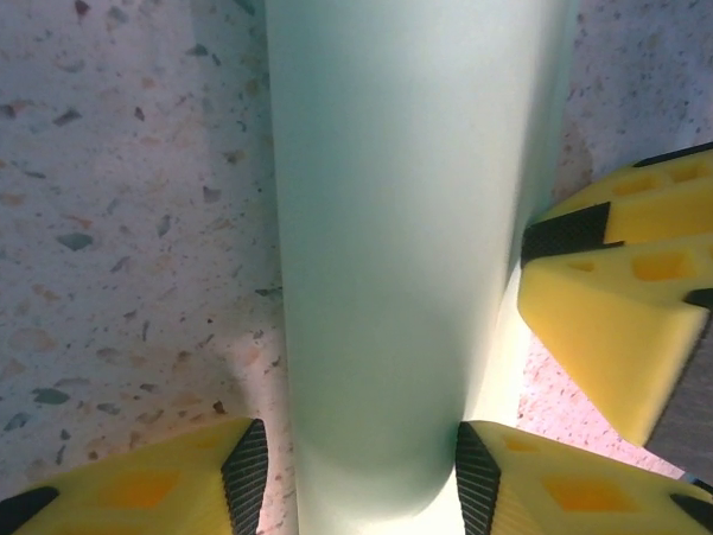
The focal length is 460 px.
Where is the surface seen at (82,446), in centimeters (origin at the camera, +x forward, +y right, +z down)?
(8.0, -4.8, 3.1)

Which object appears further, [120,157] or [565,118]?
[565,118]

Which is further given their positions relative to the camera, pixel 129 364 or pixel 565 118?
pixel 565 118

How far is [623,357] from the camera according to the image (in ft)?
0.29

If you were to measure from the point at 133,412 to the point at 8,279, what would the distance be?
31 mm

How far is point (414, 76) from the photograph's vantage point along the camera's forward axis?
6.9cm

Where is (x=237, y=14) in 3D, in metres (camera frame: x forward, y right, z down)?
(0.070, -0.018, -0.038)

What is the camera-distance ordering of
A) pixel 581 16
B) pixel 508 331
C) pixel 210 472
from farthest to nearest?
pixel 508 331 > pixel 581 16 > pixel 210 472

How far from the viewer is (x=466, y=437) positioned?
8.4cm

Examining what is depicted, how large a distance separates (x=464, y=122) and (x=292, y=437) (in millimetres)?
76

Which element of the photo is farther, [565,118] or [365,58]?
[565,118]

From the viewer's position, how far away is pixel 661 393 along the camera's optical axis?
84 millimetres

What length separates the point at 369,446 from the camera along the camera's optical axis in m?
0.10

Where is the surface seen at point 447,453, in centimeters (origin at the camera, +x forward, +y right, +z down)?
(10.7, 2.1, 4.3)

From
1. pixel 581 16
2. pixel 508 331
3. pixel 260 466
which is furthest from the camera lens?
pixel 508 331

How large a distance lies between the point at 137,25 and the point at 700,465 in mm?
124

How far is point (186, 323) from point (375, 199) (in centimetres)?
4.0

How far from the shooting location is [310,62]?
68 millimetres

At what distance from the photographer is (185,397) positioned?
87 mm

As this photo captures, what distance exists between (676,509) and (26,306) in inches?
3.67

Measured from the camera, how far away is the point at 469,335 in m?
0.10

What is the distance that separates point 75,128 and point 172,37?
19 mm

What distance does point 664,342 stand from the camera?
7.9cm
